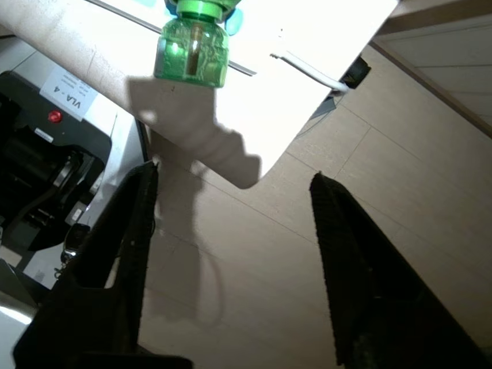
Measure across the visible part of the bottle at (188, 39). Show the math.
Physical size ≈ 4.5 cm
Endpoints: (160, 35), (228, 47)
Size in pixels = √((228 - 160)² + (47 - 35)²) = 69 px
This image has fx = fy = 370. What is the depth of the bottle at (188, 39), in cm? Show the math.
Distance = focal length × physical size / size in pixels = 370 × 4.5 / 69 = 24.1 cm
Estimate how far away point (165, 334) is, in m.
1.260
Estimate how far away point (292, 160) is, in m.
1.125
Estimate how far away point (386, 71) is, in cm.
106.8
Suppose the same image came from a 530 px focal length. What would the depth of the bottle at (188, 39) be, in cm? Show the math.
Distance = focal length × physical size / size in pixels = 530 × 4.5 / 69 = 34.6 cm
